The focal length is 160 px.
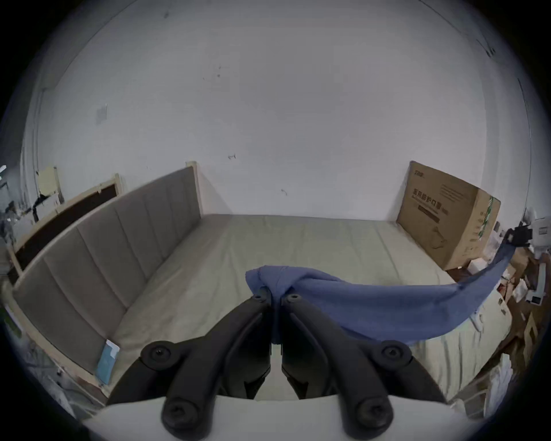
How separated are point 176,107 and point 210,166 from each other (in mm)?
489

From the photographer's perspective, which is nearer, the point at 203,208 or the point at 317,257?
the point at 317,257

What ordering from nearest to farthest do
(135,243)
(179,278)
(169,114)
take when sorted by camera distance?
(135,243) < (179,278) < (169,114)

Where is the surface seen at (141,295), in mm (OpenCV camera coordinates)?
(-525, 292, 453)

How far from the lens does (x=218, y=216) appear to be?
3.527 ft

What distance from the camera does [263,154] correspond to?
922 mm

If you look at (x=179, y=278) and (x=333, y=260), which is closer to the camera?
(x=179, y=278)

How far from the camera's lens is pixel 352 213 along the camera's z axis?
3.501 feet

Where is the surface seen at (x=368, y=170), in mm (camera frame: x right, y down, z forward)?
(603, -334, 923)

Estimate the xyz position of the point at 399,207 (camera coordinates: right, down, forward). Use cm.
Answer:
(95.5, -10.7, 102.4)

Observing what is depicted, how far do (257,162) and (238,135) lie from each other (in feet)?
0.690

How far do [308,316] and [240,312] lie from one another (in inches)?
1.41

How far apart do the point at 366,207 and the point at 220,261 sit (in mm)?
996

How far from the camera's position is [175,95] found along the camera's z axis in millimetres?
723

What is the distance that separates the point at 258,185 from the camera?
1010 mm

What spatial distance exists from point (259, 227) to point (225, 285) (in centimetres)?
44.4

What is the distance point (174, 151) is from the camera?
90.8 cm

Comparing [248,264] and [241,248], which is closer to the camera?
[248,264]

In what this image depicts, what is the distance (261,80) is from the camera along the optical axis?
27.83 inches

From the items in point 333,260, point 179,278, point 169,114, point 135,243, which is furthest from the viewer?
point 169,114

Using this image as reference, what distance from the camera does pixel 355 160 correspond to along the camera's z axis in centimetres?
90.3

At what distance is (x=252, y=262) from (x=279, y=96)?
2.951 feet

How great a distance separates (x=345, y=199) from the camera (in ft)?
3.352
